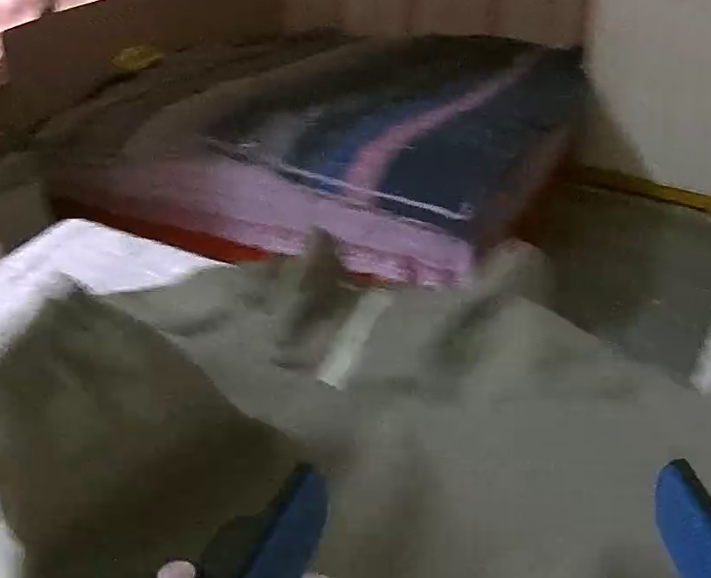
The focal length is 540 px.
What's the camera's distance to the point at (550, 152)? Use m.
1.626 meters
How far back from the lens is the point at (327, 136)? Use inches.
53.7 inches
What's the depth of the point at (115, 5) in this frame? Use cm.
235.2 centimeters
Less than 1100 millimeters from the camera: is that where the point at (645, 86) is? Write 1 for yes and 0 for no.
0
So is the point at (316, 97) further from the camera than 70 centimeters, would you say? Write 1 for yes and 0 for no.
1
